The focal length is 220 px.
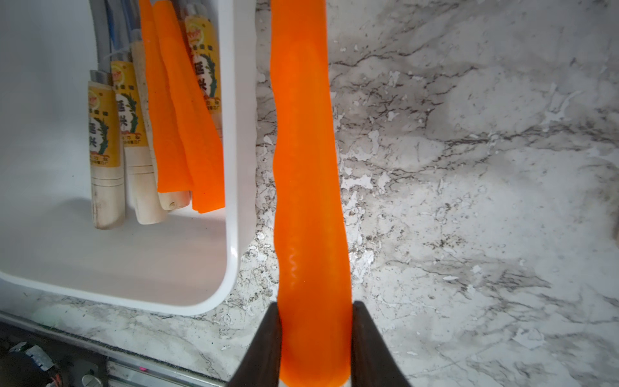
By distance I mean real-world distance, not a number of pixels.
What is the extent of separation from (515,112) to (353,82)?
122mm

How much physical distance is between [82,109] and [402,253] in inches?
13.03

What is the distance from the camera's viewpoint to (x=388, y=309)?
21.2 cm

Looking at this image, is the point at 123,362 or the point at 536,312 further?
the point at 123,362

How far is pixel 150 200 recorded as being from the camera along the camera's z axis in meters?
0.195

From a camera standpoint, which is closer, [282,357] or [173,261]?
[282,357]

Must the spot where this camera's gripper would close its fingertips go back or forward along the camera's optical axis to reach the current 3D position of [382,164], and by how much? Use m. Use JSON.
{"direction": "forward", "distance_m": 0.087}

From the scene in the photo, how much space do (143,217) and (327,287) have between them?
197 millimetres

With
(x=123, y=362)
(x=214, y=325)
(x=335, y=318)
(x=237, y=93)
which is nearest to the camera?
(x=335, y=318)

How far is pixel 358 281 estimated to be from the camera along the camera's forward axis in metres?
0.210

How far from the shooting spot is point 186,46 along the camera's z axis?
6.58 inches

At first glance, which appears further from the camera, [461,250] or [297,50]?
[461,250]

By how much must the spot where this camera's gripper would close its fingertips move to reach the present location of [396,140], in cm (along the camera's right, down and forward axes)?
(6.9, -9.0, 8.1)

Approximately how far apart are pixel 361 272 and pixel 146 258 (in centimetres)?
20.2

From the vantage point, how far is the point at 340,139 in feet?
0.600

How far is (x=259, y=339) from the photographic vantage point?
7.2 centimetres

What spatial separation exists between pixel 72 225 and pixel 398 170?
1.042ft

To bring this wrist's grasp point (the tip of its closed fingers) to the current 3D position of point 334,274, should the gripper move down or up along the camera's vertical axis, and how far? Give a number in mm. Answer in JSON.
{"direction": "up", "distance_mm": 22}

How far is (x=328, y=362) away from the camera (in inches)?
2.98

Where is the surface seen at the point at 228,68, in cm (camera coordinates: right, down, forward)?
(-4.3, -6.0, 11.3)

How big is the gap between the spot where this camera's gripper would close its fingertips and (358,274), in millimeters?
124

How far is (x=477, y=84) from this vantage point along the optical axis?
0.524 feet

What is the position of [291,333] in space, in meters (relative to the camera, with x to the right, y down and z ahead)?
(-0.007, 0.047, 0.078)

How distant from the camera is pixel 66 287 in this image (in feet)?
0.558

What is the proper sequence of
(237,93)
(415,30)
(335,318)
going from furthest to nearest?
(415,30) → (237,93) → (335,318)

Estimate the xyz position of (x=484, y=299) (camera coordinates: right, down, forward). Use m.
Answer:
(0.156, 0.090, 0.195)

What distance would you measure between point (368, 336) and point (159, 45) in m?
0.218
